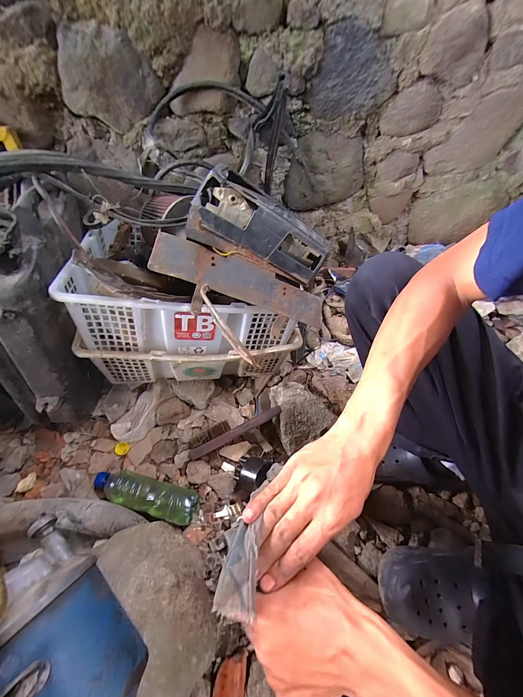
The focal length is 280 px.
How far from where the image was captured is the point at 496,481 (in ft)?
1.308

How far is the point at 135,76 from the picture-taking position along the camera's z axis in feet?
1.894

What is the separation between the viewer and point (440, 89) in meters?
0.663

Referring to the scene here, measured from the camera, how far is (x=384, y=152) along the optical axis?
763mm

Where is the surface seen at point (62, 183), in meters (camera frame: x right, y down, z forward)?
(-0.326, -0.271, 0.455)

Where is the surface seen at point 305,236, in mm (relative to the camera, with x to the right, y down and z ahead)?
(79, -203, 502)

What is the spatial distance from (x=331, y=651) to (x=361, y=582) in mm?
380

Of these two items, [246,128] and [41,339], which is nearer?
[41,339]

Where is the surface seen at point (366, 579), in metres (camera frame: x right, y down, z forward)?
(0.194, 0.427, 0.512)

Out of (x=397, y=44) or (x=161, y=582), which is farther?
(x=397, y=44)

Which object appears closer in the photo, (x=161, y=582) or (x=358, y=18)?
(x=161, y=582)

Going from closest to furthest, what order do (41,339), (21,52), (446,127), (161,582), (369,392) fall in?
(369,392), (161,582), (41,339), (21,52), (446,127)

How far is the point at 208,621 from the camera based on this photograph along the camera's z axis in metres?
0.366

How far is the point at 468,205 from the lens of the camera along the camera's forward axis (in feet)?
2.907

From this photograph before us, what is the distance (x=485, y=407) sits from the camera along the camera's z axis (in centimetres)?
42.7

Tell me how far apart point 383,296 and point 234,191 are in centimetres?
31.2

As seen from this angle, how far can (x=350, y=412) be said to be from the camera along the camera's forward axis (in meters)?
0.303

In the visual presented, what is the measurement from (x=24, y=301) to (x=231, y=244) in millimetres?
339

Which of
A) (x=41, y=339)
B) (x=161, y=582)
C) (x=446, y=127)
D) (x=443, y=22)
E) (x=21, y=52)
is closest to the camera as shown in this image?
(x=161, y=582)

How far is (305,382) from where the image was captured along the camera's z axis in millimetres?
773

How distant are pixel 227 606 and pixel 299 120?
93.2cm

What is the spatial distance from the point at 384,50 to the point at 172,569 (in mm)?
1073

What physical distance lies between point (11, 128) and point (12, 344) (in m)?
0.500
